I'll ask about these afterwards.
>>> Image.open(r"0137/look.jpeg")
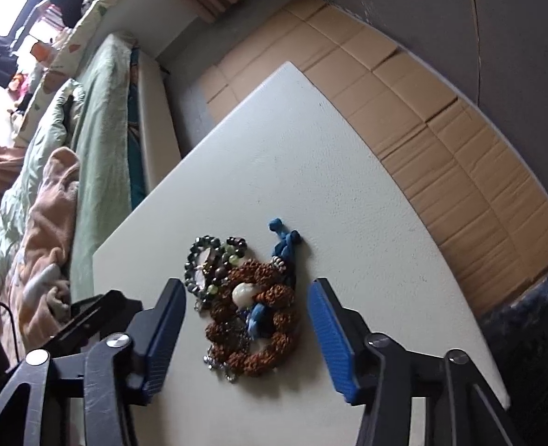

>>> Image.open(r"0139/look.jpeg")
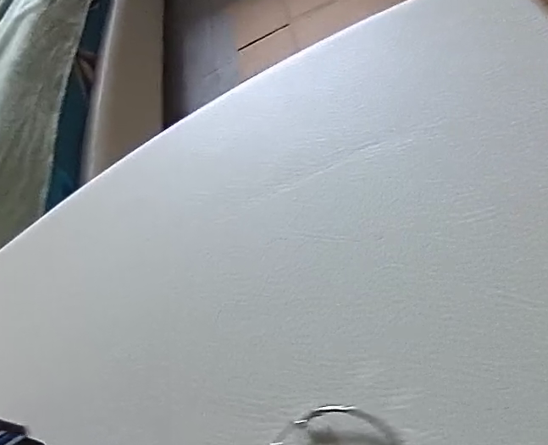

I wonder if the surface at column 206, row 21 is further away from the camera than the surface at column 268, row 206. yes
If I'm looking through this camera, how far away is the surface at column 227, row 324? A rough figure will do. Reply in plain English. Looks like 197 millimeters.
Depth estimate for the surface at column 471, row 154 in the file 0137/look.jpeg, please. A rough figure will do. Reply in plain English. Looks like 530 millimeters.
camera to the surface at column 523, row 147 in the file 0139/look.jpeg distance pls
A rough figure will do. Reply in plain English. It's roughly 167 millimeters from the lens.
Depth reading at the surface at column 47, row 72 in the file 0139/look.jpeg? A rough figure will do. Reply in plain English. 670 millimeters or so.
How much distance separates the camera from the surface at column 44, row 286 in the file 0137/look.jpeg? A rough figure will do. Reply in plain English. Its depth is about 431 millimeters.
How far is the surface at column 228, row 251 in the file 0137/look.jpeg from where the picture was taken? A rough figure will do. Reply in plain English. Estimated at 254 millimeters.
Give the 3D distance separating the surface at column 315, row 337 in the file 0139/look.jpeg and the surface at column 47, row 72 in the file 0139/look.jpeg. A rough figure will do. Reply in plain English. It's about 651 millimeters.
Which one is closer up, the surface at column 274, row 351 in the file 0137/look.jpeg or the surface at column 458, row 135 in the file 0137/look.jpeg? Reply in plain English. That would be the surface at column 274, row 351 in the file 0137/look.jpeg.
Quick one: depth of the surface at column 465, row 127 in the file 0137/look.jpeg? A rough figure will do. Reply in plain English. Approximately 547 millimeters.
